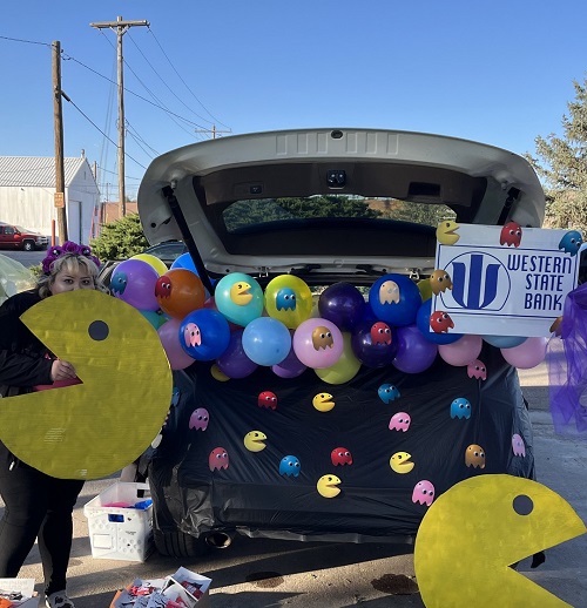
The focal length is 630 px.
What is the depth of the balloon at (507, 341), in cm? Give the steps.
Endpoints: (482, 338), (526, 339)
Actual size ≈ 18.9 cm
Size in pixels = √((526 - 482)² + (339 - 338)²) = 44 px
Depth = focal length · actual size / size in pixels = 630 · 18.9 / 44 = 270.6 cm
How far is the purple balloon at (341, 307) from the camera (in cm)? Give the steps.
Endpoints: (342, 282), (342, 331)
Actual size ≈ 22.7 cm
Size in pixels = 331 - 282 = 49 px
Depth = focal length · actual size / size in pixels = 630 · 22.7 / 49 = 291.9 cm
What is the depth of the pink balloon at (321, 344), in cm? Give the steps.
Endpoints: (315, 317), (315, 370)
Actual size ≈ 23.0 cm
Size in pixels = 370 - 317 = 53 px
Depth = focal length · actual size / size in pixels = 630 · 23.0 / 53 = 273.4 cm
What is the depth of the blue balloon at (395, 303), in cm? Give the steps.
Endpoints: (368, 300), (421, 300)
Actual size ≈ 23.8 cm
Size in pixels = 421 - 368 = 53 px
Depth = focal length · actual size / size in pixels = 630 · 23.8 / 53 = 282.9 cm
